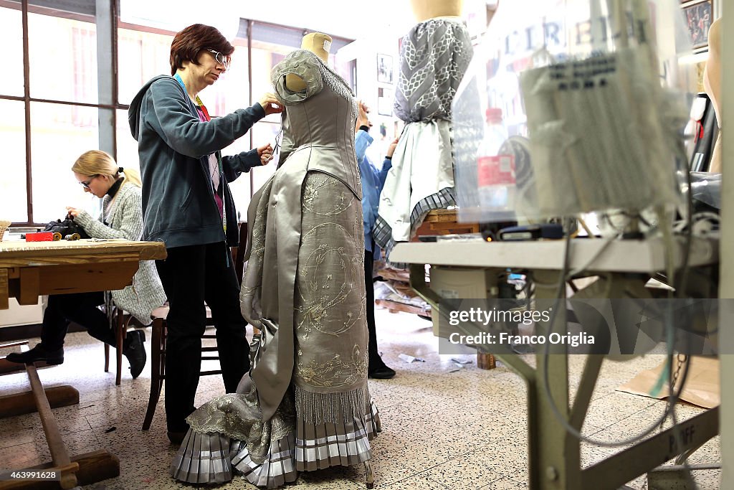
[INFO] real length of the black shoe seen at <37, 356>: 0.28m
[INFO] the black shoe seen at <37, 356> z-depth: 3.51m
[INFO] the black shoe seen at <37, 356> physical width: 0.08m
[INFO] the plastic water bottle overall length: 0.23m
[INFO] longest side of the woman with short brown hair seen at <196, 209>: 1.57m
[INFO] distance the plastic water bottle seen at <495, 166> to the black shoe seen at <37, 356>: 2.77m
